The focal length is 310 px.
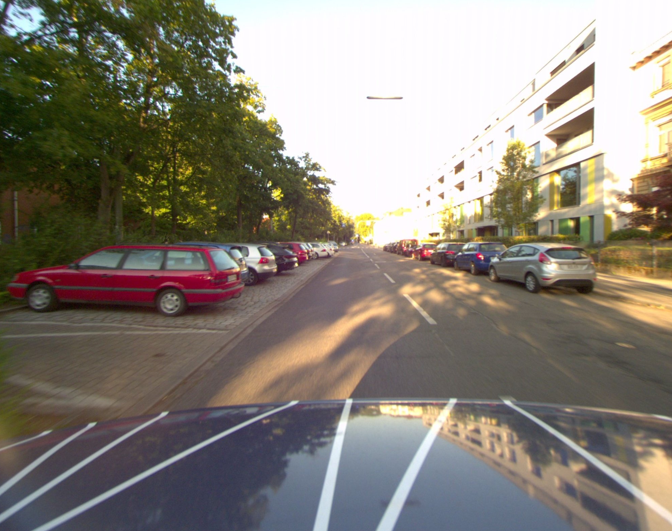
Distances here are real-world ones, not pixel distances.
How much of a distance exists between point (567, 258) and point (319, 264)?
16.8m

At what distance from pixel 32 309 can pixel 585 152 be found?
27098mm

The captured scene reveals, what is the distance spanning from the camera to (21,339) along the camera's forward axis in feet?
17.6

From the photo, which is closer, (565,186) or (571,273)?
(571,273)

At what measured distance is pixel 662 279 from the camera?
10540mm

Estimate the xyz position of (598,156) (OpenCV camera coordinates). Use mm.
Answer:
(16618, -6910, 18229)

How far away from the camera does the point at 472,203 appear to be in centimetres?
3887

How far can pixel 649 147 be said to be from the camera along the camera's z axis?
650 inches

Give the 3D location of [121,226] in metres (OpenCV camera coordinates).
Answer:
(-8.52, -1.60, 12.59)

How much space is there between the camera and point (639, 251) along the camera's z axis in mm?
11667

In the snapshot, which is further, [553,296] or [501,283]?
[501,283]

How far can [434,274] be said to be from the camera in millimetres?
14224

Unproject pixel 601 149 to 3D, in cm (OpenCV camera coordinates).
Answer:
(1645, -716, 1782)

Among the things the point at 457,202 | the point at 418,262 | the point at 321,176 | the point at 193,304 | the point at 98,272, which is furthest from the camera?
the point at 457,202

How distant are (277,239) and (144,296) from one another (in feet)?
83.2

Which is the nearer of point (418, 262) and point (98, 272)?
point (98, 272)

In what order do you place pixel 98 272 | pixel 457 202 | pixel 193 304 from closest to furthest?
pixel 193 304 < pixel 98 272 < pixel 457 202

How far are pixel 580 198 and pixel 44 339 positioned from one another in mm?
27061

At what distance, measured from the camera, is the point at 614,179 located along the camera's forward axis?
17.7 meters

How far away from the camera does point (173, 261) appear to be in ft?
21.4

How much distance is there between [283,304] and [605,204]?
2079cm

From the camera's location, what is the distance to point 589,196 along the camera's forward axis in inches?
753

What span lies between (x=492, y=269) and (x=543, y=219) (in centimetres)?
1744
